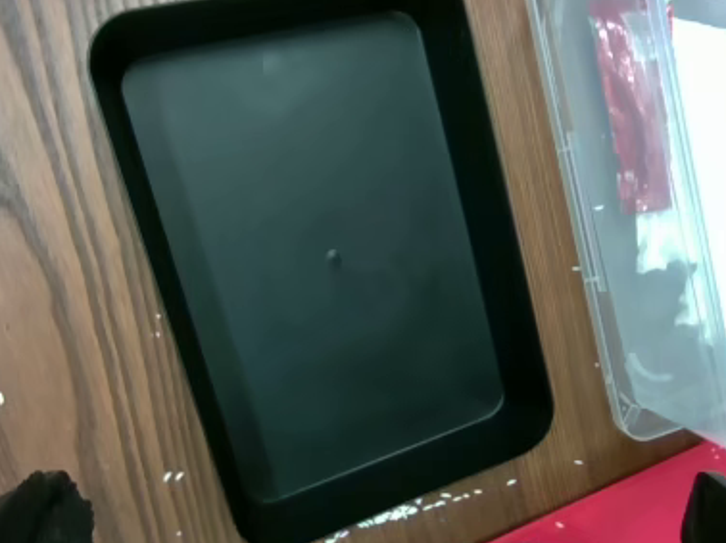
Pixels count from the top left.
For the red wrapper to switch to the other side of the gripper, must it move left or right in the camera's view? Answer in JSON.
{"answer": "left"}
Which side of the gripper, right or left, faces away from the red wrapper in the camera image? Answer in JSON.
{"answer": "left"}
